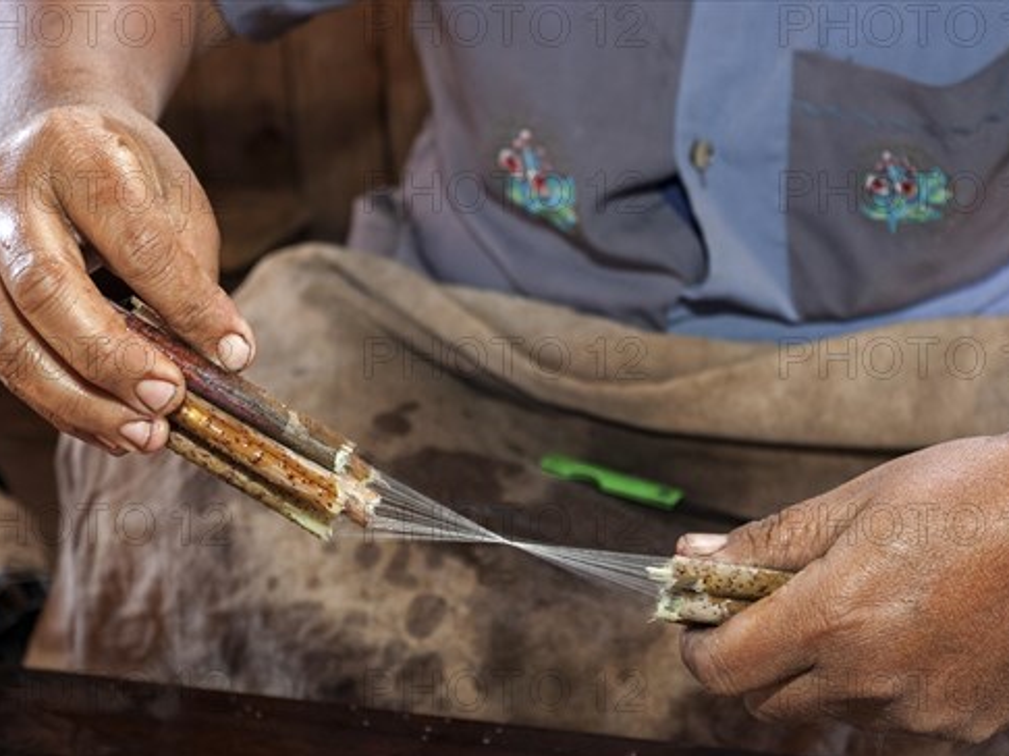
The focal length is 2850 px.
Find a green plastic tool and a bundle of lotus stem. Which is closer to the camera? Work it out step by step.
Green plastic tool: pixel (613, 482), depth ≈ 120.2 cm
Bundle of lotus stem: pixel (262, 441), depth ≈ 96.5 cm
Compare the depths: 96.5 < 120.2
Closer: bundle of lotus stem
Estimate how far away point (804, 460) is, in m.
1.194
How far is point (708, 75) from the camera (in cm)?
120.4
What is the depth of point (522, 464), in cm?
122.4
